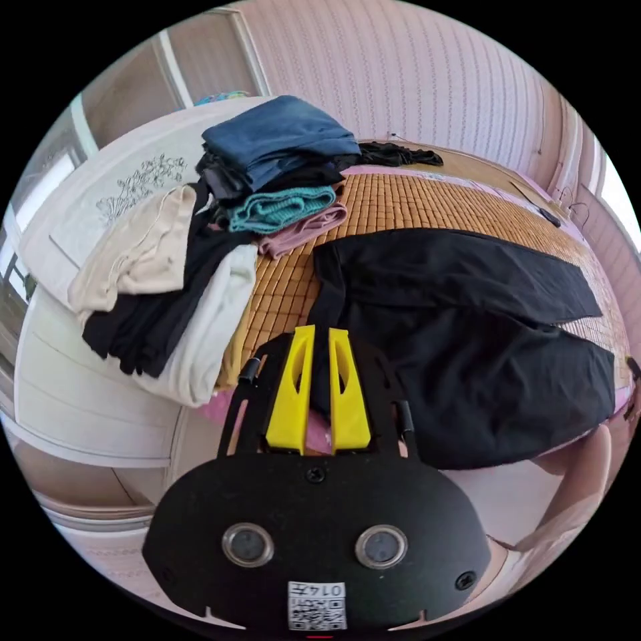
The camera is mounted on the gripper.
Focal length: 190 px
Please report the distance between the lens and point [378, 257]. Use centimetres.
32.2
Which is nearer to the camera, would you say: point [195, 327] or point [369, 266]?
point [195, 327]
Tell me how far into the scene point [365, 324] sits, measured from the camera. Use centimetres.
27.3
From the camera's point of view, is point [304, 281] or point [368, 404] farther away?
point [304, 281]
Camera-to-point [370, 246] range, in centimetres?
34.2
Kindly provide the distance between point [378, 257] and point [195, 327]. Use centimetres.
32.0
